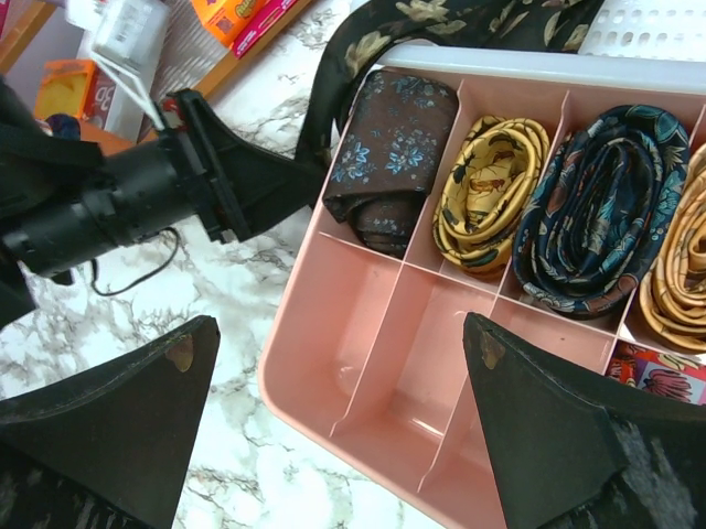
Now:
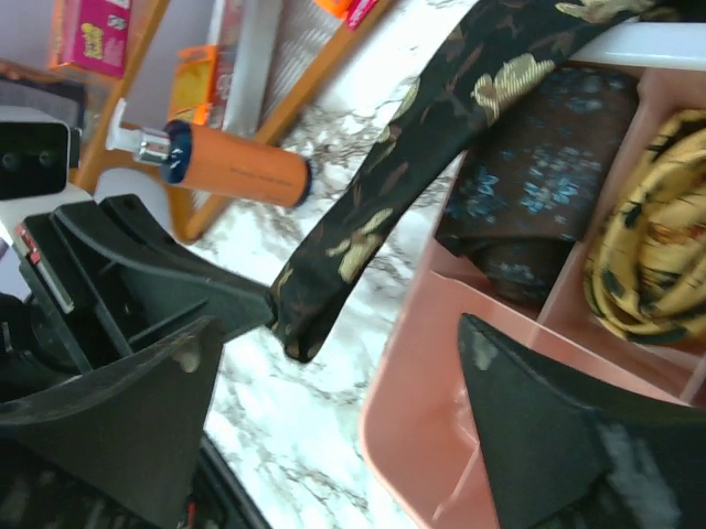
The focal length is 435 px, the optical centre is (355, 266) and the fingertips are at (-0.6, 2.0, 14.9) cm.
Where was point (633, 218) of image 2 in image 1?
[460, 177]
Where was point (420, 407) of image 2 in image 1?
[311, 361]
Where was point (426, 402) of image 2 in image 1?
[315, 358]
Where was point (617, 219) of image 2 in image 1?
[450, 176]
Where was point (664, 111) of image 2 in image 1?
[474, 116]
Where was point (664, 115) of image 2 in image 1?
[474, 118]
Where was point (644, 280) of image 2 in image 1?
[470, 221]
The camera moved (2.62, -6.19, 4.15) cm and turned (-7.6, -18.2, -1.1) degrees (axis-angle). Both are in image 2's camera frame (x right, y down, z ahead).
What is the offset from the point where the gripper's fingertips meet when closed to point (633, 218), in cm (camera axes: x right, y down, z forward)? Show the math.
In image 1: (460, 177)
Lens distortion: small
Corrected for the turn = (460, 177) rotated by (7.6, 18.2, 1.1) degrees = (636, 100)
Parallax in y = 100 − 218 = -118 px
Pixels from centre = 100 − 266 = -166 px
Depth = (focal length × move down − pixels from centre × move ahead) ÷ parallax = (435 × (-6.19) − (-166) × 4.15) ÷ (-118) = (-2692.65 − (-688.9)) ÷ (-118) = -2003.75 ÷ (-118) = 17.0 cm
Right of the camera = (x − centre x) × depth ÷ focal length = (633 − 355) × 17.0 ÷ 435 = 10.9 cm
Down from the camera = (y − centre y) × depth ÷ focal length = (218 − 266) × 17.0 ÷ 435 = -1.9 cm
From the fingertips = (right, down, depth) − fingertips = (10.9, -1.9, 17.0) − (-0.6, 2.0, 14.9) = (11.5, -3.9, 2.1) cm
Between the fingers? no
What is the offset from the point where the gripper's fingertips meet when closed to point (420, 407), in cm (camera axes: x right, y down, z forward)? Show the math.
In image 1: (311, 361)
Lens distortion: small
Corrected for the turn = (311, 361) rotated by (7.6, 18.2, 1.1) degrees = (449, 303)
Parallax in y = 303 − 407 = -104 px
Pixels from centre = 303 − 266 = 37 px
Depth = (focal length × move down − pixels from centre × move ahead) ÷ parallax = (435 × (-6.19) − 37 × 4.15) ÷ (-104) = (-2692.65 − 153.55) ÷ (-104) = -2846.2 ÷ (-104) = 27.4 cm
Right of the camera = (x − centre x) × depth ÷ focal length = (420 − 355) × 27.4 ÷ 435 = 4.1 cm
Down from the camera = (y − centre y) × depth ÷ focal length = (407 − 266) × 27.4 ÷ 435 = 8.9 cm
From the fingertips = (right, down, depth) − fingertips = (4.1, 8.9, 27.4) − (-0.6, 2.0, 14.9) = (4.7, 6.9, 12.5) cm
Between the fingers? no
